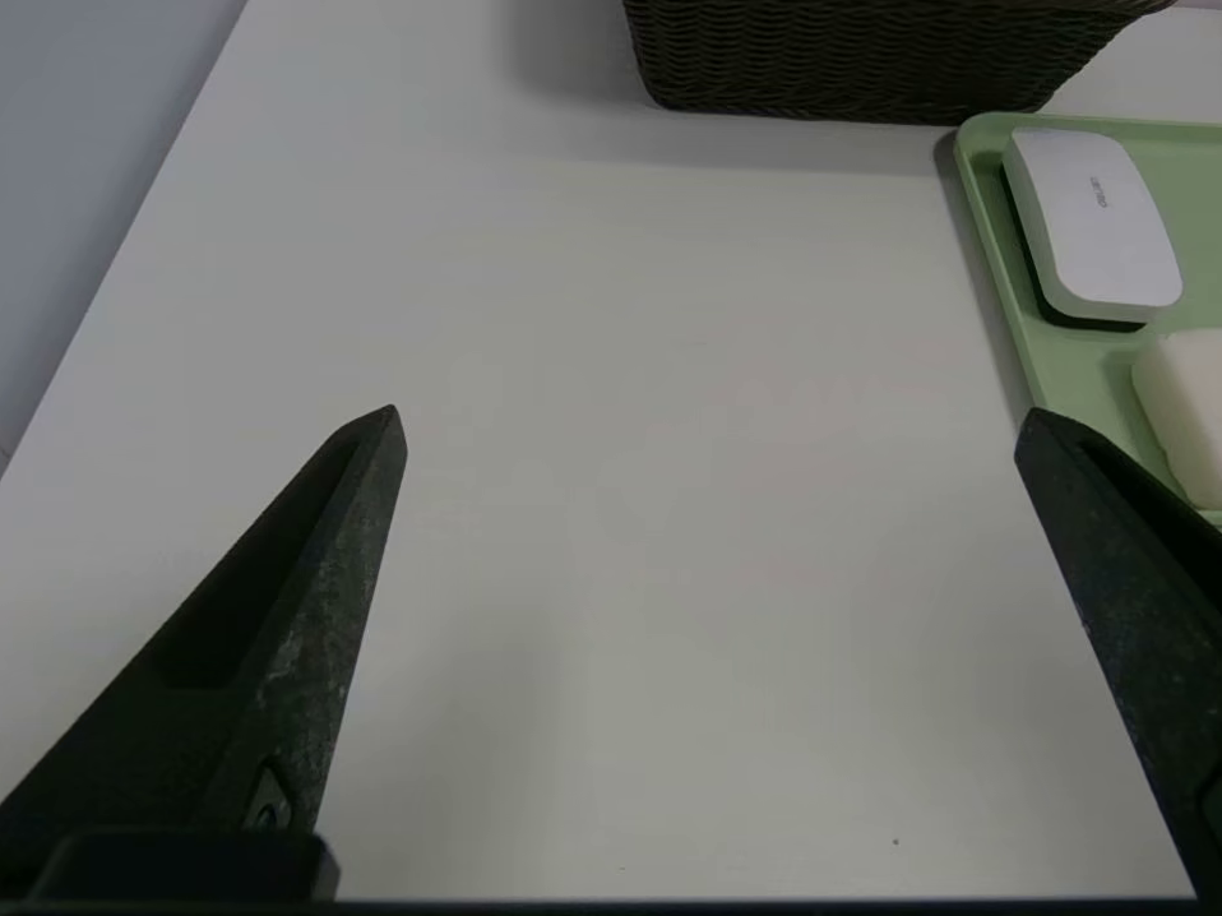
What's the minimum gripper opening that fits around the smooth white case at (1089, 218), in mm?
62 millimeters
